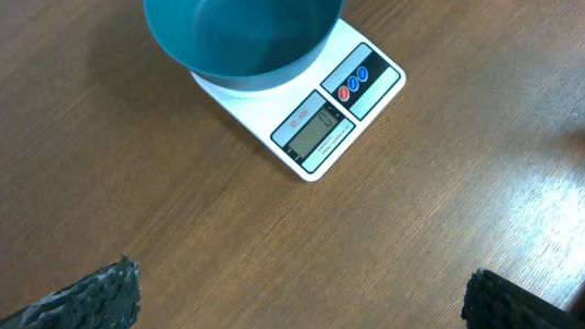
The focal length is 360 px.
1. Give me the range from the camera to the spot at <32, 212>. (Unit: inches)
I'd estimate 14.3 inches.
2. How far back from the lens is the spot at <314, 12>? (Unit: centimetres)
About 34.9 centimetres from the camera.
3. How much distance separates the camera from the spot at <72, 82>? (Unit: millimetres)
It's about 398 millimetres away.
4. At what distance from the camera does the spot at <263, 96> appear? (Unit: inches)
I'd estimate 13.8 inches.
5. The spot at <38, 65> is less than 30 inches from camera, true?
Yes
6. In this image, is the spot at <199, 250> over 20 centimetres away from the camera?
Yes
